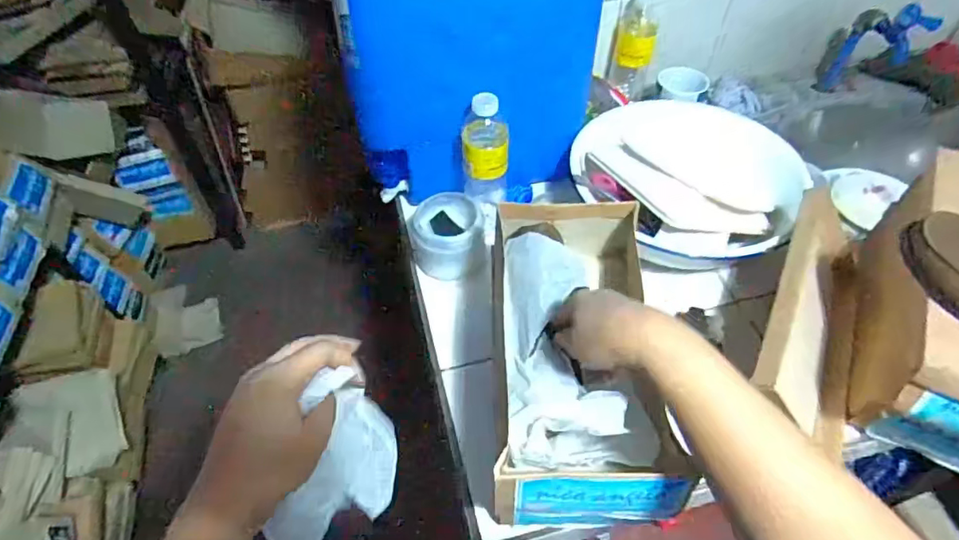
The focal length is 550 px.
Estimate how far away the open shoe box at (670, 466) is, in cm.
51.2
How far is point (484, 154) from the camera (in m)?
0.69
